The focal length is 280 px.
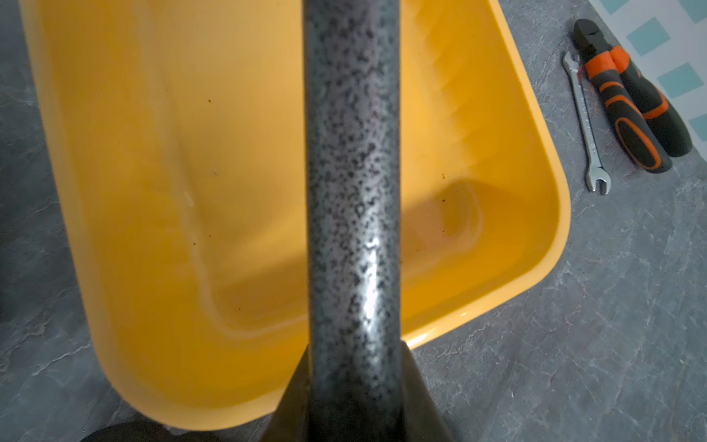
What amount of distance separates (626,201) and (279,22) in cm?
35.3

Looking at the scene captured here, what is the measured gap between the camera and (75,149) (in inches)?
4.80

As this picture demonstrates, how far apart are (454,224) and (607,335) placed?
0.535ft

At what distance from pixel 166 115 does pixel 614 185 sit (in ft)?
1.295

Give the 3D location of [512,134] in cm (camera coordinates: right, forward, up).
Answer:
(10.9, 18.6, 5.6)

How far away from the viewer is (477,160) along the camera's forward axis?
22.1 cm

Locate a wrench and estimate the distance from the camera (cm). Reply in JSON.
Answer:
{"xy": [585, 117], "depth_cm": 26.2}

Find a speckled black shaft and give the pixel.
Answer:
(352, 160)

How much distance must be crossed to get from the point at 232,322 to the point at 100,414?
0.291 feet

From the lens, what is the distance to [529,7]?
0.895 ft

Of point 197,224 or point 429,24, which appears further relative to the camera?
point 429,24

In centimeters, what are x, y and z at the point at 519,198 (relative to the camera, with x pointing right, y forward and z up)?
(11.7, 19.1, 1.5)

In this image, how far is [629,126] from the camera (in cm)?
25.6

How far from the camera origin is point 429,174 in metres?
0.228

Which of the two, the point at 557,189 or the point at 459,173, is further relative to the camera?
the point at 459,173

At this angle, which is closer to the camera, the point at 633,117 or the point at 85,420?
the point at 85,420

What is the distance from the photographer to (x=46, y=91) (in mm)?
120

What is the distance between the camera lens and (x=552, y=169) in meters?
0.167

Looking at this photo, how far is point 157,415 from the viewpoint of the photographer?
0.114 meters
